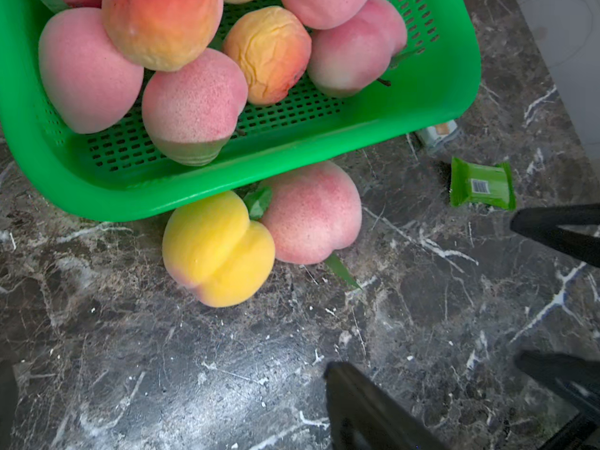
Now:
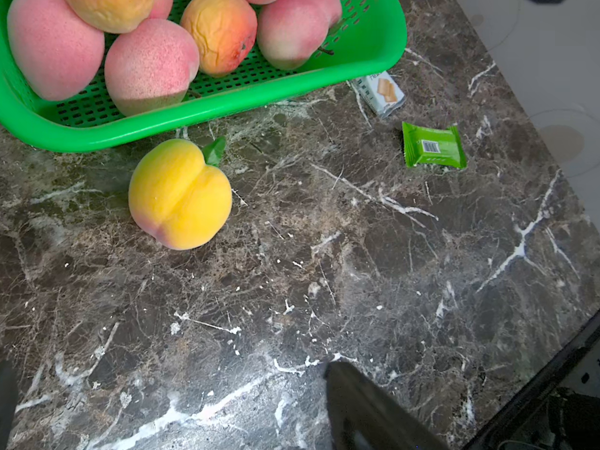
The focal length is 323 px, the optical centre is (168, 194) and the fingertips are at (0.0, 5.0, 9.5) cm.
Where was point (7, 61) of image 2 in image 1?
[38, 98]
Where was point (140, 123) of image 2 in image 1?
[182, 190]
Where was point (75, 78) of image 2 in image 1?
[110, 115]
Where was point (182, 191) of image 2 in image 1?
[224, 255]
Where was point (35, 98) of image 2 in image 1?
[64, 132]
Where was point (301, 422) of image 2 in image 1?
out of view
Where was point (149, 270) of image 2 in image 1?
[177, 316]
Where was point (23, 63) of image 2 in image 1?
[55, 99]
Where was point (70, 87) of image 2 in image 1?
[104, 123]
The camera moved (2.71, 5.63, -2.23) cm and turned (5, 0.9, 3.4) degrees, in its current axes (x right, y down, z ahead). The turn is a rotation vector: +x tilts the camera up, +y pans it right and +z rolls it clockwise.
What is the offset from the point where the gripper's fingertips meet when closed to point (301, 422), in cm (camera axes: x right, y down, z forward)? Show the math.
Same point in image 1: out of view, so can't triangulate
Depth ~ 28.4 cm
Right of the camera ~ 11.8 cm
Down from the camera ~ 18.8 cm
From the fingertips = (right, down, depth) - fingertips = (11.8, 18.8, 28.4) - (0.0, 5.0, 9.5) = (11.8, 13.8, 18.9) cm
Between the fingers? no
